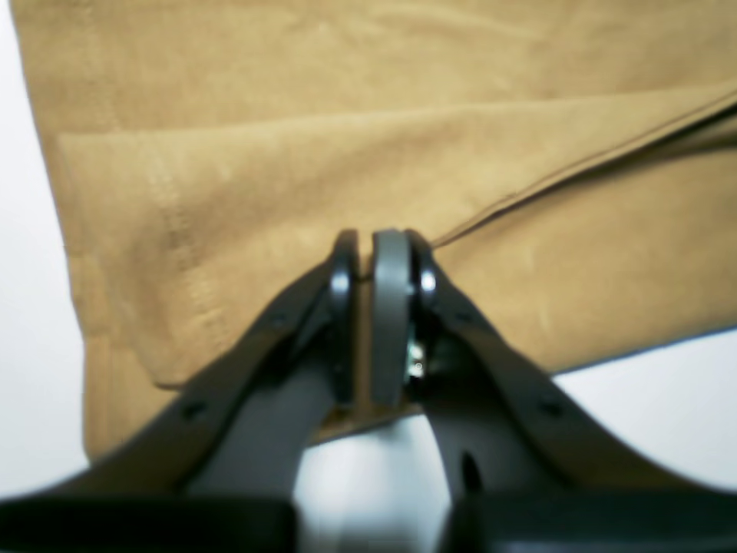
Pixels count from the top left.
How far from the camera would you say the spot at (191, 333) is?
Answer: It's 5.0 inches away.
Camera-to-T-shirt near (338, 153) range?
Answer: Depth: 5.4 inches.
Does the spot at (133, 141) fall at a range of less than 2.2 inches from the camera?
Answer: no
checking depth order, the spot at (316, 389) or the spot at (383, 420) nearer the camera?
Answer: The nearer one is the spot at (316, 389).
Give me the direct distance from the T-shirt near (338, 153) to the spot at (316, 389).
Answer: Estimated: 3.1 inches.
